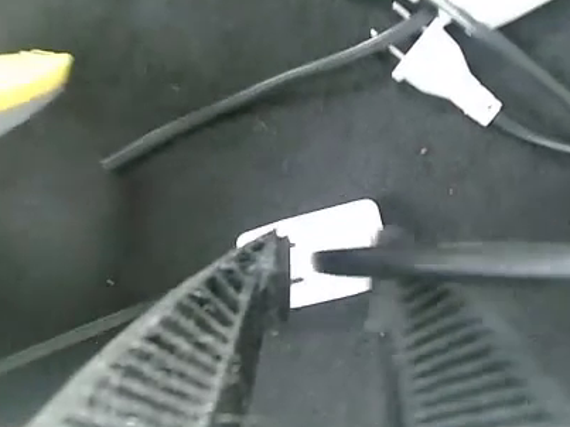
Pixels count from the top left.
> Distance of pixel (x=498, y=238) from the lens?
Maybe 22.4cm.
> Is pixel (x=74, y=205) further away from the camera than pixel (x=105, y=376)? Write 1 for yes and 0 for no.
1
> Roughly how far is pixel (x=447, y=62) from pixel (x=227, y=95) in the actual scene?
About 8.1cm apart.
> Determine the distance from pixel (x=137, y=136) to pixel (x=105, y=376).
16.0cm or so.
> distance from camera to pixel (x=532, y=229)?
Close to 22.2cm.
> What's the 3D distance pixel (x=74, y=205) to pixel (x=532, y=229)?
Approximately 16.8cm.
